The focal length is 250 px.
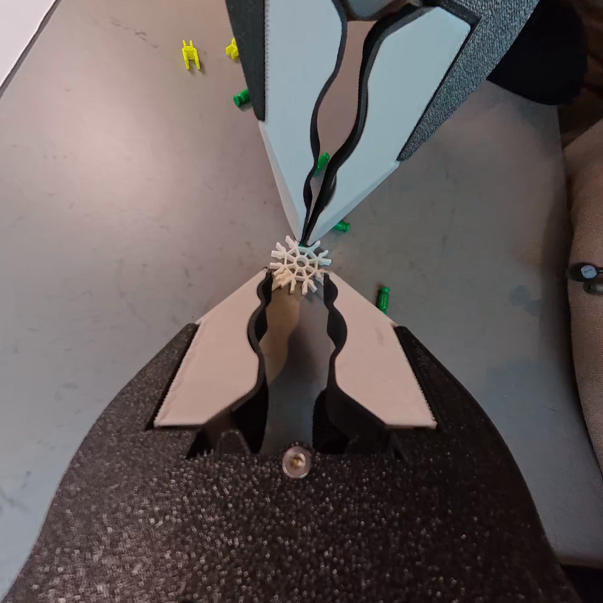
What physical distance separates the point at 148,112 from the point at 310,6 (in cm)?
13.8

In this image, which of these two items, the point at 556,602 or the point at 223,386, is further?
the point at 223,386

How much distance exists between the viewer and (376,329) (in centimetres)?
9.4

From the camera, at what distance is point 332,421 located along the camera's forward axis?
0.260 ft

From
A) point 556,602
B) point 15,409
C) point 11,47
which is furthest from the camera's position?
point 11,47

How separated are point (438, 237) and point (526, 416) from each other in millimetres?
132

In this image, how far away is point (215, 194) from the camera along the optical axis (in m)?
0.161

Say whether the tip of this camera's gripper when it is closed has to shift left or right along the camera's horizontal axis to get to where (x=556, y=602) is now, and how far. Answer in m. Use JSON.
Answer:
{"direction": "right", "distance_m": 0.039}

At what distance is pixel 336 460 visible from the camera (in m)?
0.052

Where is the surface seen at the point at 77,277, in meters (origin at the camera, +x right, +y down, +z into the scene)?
(-0.120, -0.013, 0.136)

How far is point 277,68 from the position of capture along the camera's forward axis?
3.47 inches

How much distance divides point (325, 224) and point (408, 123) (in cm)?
5.6

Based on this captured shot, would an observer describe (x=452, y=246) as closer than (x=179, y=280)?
No

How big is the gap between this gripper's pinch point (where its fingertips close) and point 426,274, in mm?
89

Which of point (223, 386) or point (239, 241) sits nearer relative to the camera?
point (223, 386)

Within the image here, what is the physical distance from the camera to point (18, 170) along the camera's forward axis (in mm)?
142

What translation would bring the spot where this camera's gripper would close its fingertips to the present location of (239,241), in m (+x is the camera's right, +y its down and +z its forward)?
(-0.039, -0.023, 0.004)

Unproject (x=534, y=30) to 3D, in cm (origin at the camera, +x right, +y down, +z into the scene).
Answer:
(19.9, -23.2, 21.6)

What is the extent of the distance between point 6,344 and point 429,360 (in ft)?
0.622

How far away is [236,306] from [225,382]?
39 mm

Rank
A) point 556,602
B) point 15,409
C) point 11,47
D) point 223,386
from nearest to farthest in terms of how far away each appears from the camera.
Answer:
point 556,602
point 223,386
point 15,409
point 11,47

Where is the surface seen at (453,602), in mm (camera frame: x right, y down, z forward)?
(22, 44, 37)

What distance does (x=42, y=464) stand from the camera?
0.380 ft

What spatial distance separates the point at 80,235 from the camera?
141mm

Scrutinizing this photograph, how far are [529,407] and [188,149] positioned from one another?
0.918ft

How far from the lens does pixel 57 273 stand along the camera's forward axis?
134 mm

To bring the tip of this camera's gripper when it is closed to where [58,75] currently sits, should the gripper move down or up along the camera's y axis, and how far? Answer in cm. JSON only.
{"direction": "up", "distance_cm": 12.7}
